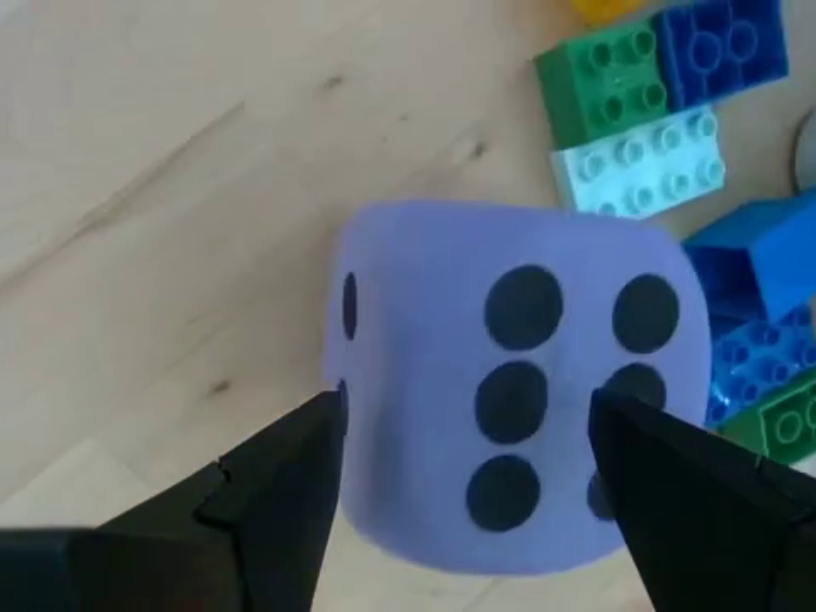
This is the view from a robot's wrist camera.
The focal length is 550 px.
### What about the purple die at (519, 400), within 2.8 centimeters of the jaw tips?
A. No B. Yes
B

